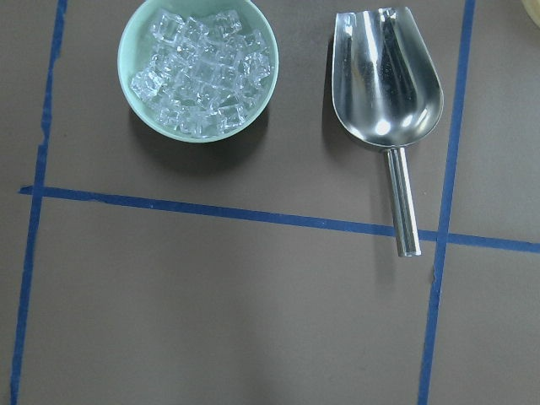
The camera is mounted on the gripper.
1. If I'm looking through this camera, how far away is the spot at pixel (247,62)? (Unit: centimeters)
About 35.1 cm.
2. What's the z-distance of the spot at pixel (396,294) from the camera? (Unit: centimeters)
About 38.7 cm.
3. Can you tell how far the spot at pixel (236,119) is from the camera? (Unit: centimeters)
About 33.6 cm.
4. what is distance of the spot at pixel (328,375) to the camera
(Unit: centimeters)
About 38.6 cm.
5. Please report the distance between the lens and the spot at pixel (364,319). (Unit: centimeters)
About 38.6 cm.
